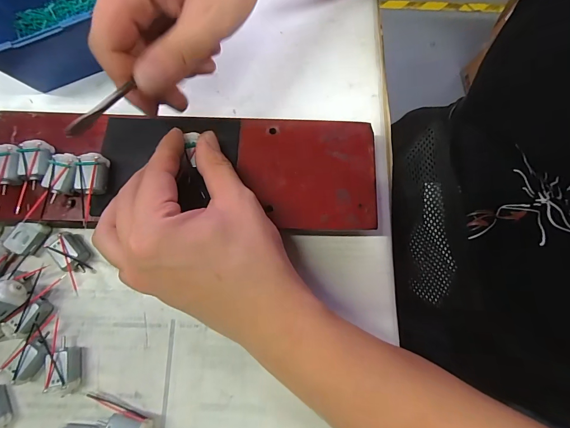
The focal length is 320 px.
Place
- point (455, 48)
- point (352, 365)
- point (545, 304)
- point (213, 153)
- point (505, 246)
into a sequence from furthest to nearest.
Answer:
point (455, 48) → point (505, 246) → point (545, 304) → point (213, 153) → point (352, 365)

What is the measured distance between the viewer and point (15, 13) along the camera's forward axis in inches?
10.80

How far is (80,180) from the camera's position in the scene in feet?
0.690

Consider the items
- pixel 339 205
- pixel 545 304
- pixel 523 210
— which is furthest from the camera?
pixel 545 304

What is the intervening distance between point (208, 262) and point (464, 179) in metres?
0.282

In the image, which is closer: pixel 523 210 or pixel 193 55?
pixel 193 55

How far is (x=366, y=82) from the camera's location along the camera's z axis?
27.5 cm

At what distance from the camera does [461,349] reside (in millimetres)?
315

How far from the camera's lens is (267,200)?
226 mm

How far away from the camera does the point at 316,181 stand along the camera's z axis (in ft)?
0.757

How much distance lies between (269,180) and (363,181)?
0.223ft

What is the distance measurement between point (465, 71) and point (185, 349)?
1338 millimetres

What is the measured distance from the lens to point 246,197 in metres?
0.184

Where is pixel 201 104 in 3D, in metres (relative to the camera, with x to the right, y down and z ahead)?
(-0.072, -0.093, 0.266)

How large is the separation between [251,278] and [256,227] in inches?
1.11

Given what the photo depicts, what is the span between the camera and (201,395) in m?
0.220

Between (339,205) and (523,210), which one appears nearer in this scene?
(339,205)

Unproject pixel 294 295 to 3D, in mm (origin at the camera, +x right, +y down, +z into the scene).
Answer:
(5, 42, 166)

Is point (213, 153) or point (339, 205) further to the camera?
point (339, 205)

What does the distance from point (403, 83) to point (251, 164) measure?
133.0cm

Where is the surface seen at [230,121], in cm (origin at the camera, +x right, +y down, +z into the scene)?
(-4.1, -7.1, 23.7)

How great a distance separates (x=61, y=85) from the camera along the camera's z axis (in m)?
0.269
